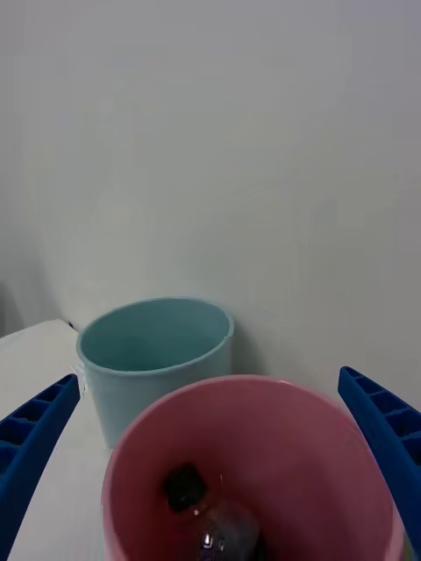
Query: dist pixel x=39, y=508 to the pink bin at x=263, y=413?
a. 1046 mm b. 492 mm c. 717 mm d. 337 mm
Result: d. 337 mm
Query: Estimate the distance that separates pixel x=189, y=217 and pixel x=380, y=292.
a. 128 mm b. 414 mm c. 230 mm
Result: c. 230 mm
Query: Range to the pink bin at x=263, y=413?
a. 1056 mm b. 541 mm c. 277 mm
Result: c. 277 mm
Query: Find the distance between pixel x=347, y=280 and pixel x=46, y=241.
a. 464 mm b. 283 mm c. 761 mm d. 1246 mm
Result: c. 761 mm
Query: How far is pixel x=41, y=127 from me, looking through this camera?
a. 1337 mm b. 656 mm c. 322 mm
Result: b. 656 mm
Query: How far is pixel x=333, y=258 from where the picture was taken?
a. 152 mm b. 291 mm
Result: b. 291 mm
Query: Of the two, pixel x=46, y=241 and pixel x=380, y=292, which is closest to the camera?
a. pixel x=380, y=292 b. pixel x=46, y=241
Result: a. pixel x=380, y=292
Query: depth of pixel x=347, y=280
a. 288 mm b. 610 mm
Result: a. 288 mm
